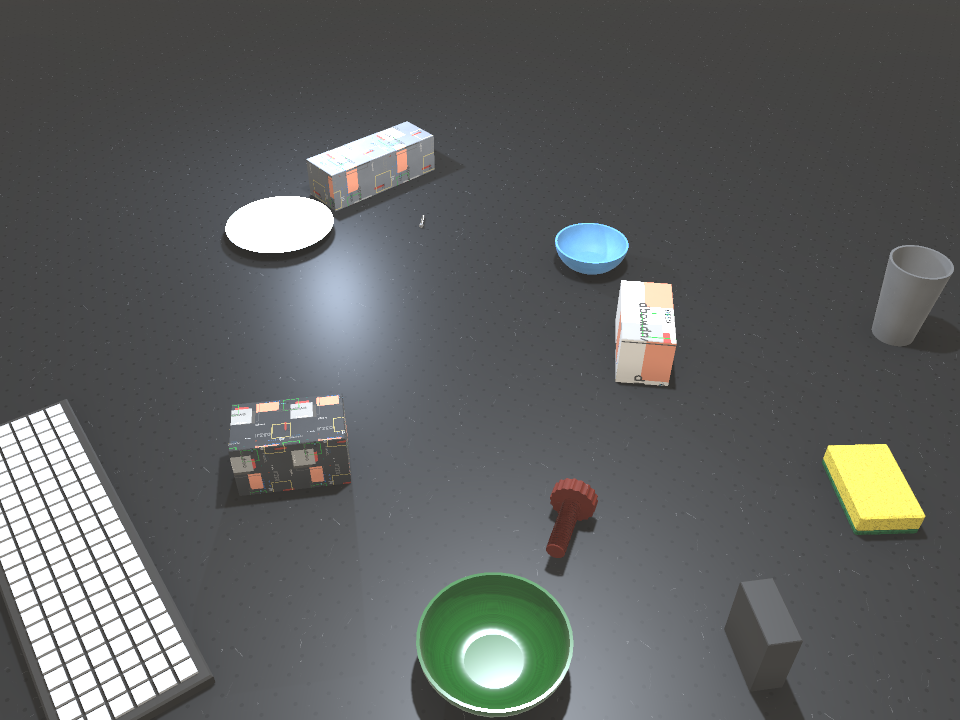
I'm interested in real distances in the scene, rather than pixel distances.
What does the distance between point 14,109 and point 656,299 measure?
4.201ft

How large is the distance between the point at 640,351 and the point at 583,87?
0.873 metres

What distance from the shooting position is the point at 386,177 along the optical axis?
4.675 ft

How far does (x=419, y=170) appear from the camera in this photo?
1468mm

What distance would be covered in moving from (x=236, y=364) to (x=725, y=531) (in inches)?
24.30

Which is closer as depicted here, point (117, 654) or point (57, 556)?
point (117, 654)

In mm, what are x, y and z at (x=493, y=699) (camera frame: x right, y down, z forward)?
(12, 296, 771)

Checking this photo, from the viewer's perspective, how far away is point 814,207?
1412 millimetres

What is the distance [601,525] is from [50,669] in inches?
21.02

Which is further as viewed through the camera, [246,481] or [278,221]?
[278,221]

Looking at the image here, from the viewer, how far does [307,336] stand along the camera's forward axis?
1153 mm

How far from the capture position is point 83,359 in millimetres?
1115

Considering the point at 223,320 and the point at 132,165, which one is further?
the point at 132,165

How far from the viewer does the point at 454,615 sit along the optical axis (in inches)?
32.34

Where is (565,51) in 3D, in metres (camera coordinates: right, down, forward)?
(0.183, -0.659, 1.888)

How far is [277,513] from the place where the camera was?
931mm

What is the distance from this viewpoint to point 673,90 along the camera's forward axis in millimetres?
1743
